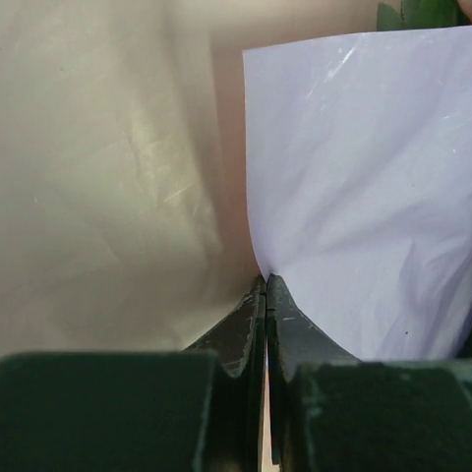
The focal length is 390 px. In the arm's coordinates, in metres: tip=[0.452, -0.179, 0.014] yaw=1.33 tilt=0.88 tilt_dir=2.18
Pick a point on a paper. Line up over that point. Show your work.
Paper: at (393, 140)
Going straight down, the gripper lands at: (261, 285)
Error right in the image ≈ 0.068 m
Error up in the image ≈ 0.056 m
Image right, in the arm's axes = (cos(yaw), sin(yaw)) = (cos(1.33), sin(1.33)) = (0.238, 0.971)
Image up, in the arm's axes = (-sin(yaw), cos(yaw)) = (-0.971, 0.238)
Move = error right * image right + error up * image up = 0.068 * (0.238, 0.971) + 0.056 * (-0.971, 0.238) = (-0.038, 0.079) m
Target = tip + move = (0.452, -0.179) + (-0.038, 0.079) = (0.414, -0.100) m
Length of the move = sqrt((-0.038)^2 + 0.079^2) = 0.088 m
Lined up already (within 0.02 m)? 0.088 >= 0.02, so no
